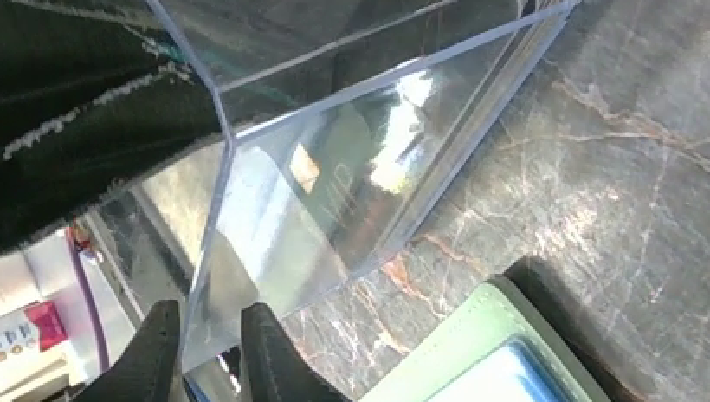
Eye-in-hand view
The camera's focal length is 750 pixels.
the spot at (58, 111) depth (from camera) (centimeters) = 12
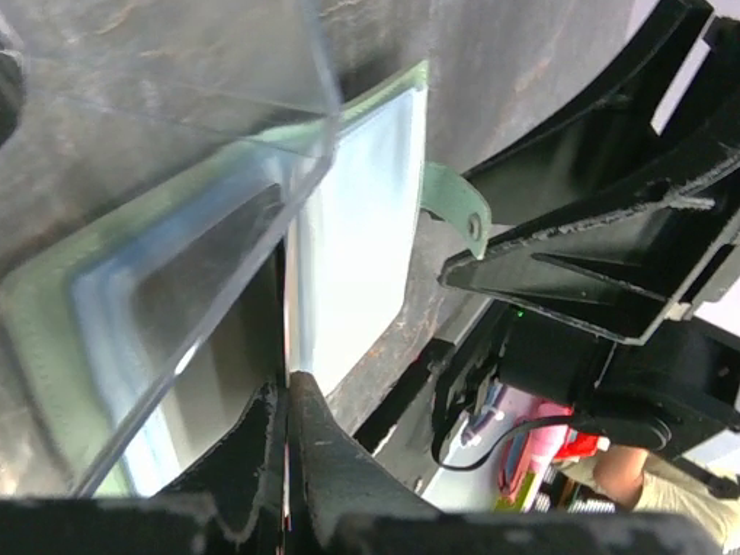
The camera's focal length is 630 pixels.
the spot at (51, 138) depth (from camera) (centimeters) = 11
